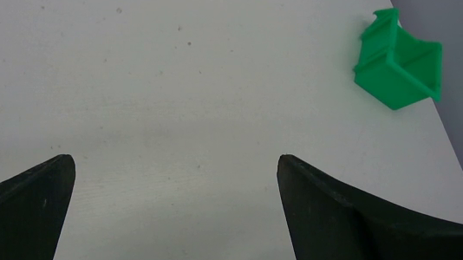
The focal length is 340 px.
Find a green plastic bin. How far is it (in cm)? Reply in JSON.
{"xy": [398, 68], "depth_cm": 55.3}
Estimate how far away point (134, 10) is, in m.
0.479
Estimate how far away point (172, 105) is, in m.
0.450
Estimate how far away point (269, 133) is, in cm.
50.0
